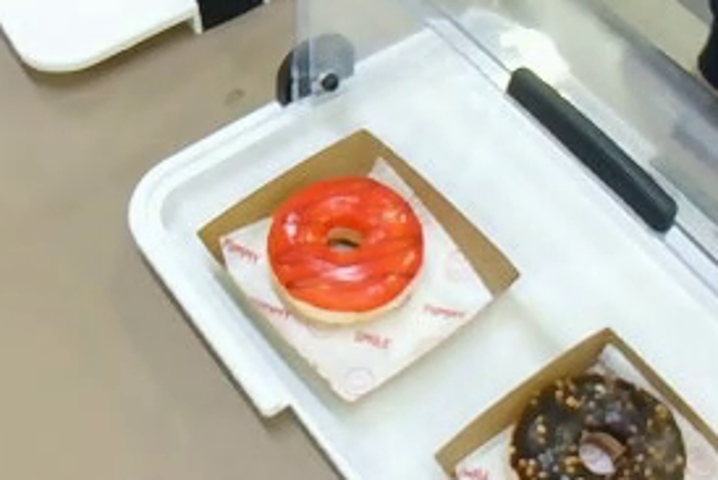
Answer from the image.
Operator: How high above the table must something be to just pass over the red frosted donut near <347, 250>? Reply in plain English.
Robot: Its top is 0.040 m up.
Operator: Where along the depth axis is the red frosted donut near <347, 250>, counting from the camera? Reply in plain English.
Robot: Somewhere near 0.539 m.
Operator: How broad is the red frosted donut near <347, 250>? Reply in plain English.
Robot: 0.086 m wide.
